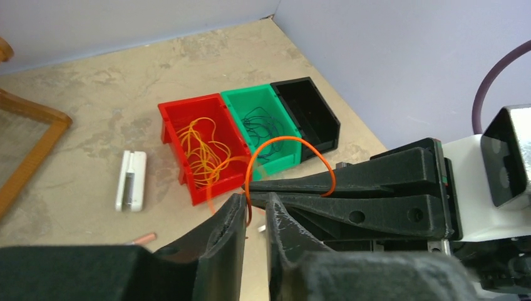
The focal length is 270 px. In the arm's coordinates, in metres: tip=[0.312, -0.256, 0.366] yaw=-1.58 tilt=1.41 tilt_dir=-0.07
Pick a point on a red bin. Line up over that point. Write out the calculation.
Red bin: pixel (172, 113)
Where the gripper would land: (184, 281)
Offset right in the picture ≈ -0.071 m
Offset up in the picture ≈ 0.260 m
Picture right, in the arm's axes = (cos(yaw), sin(yaw)) = (cos(-1.58), sin(-1.58)) = (-0.009, -1.000)
Picture up, in the arm's axes = (-sin(yaw), cos(yaw)) = (1.000, -0.009)
Move = offset right × picture right + offset up × picture up = -0.071 × (-0.009, -1.000) + 0.260 × (1.000, -0.009) = (0.261, 0.069) m
Goal = tip + move = (0.312, -0.256) + (0.261, 0.069) = (0.573, -0.187) m
Distance to move = √(0.261² + 0.069²) = 0.270 m
Lined up before moving (within 0.02 m)? 0.270 ≥ 0.02, so no
